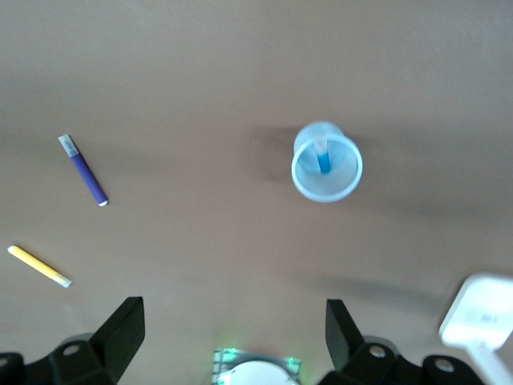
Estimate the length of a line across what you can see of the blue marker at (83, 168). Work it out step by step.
Real span ≈ 13.3 cm
Edges: (63, 135), (105, 204)
Span in pixels = √((105 - 63)² + (204 - 135)²) = 81 px
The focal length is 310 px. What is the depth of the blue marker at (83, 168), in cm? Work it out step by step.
Distance = focal length × real span / span in pixels = 310 × 13.3 / 81 = 50.9 cm
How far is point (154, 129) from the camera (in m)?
0.49
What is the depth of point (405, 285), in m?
0.58
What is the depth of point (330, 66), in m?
0.44
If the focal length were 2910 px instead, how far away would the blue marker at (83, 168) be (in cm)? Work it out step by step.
Distance = focal length × real span / span in pixels = 2910 × 13.3 / 81 = 477.8 cm
